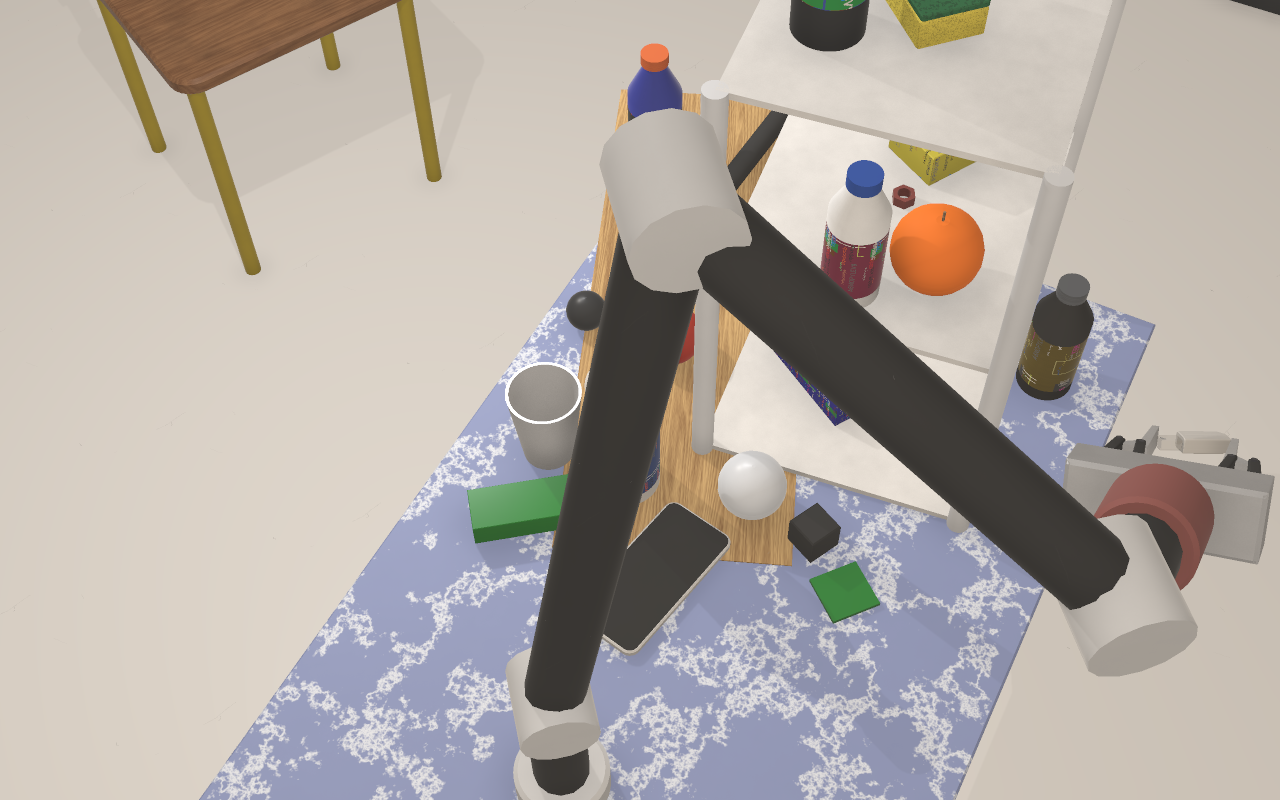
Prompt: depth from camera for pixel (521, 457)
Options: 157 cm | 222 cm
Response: 157 cm

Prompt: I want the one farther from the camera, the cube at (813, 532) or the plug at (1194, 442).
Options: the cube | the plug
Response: the cube

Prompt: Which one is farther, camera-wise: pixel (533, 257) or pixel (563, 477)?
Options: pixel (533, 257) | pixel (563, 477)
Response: pixel (533, 257)

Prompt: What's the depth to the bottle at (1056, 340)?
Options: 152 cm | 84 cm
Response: 152 cm

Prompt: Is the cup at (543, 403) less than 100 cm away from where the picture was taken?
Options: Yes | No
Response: No

